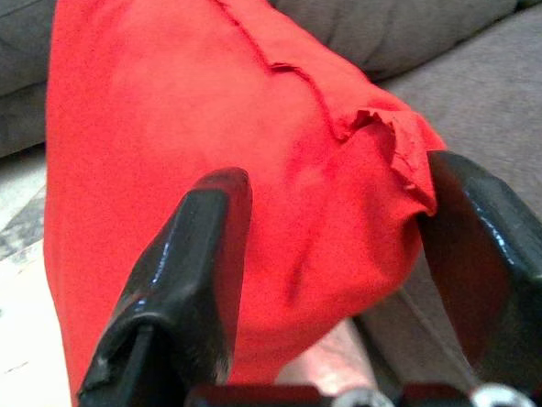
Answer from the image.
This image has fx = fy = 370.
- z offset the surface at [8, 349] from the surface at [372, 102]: 49.2 cm
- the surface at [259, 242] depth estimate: 10.8 cm
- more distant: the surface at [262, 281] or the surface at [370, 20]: The surface at [370, 20]
